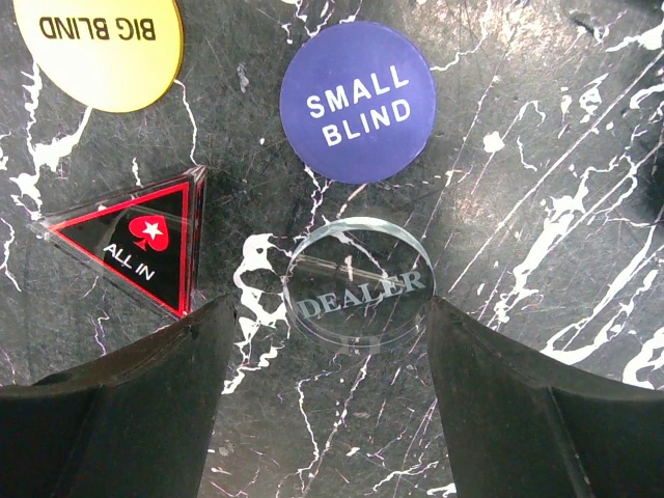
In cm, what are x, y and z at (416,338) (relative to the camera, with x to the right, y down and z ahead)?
(3.6, 3.6, 17.2)

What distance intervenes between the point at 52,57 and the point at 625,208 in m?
0.19

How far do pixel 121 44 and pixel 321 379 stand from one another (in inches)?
5.87

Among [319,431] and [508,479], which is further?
[319,431]

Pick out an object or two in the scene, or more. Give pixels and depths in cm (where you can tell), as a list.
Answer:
- yellow BIG BLIND button (101, 47): 12.0 cm
- blue SMALL BLIND button (359, 101): 12.4 cm
- clear DEALER button (359, 281)

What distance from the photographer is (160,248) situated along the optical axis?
149mm

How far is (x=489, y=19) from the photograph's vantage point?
0.374ft

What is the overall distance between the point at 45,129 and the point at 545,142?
6.56 inches

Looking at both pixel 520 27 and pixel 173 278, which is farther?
pixel 173 278

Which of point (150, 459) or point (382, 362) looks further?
point (382, 362)

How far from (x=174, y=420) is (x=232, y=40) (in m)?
0.11

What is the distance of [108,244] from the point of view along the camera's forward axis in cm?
15.0

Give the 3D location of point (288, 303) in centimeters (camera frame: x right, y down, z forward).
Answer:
(-1.8, 2.0, 16.6)

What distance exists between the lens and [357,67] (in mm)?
120

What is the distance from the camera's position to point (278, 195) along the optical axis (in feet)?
0.47

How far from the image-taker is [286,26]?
0.12 meters

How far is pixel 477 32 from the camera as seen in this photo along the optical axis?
11.6 cm

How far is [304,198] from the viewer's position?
0.14 meters
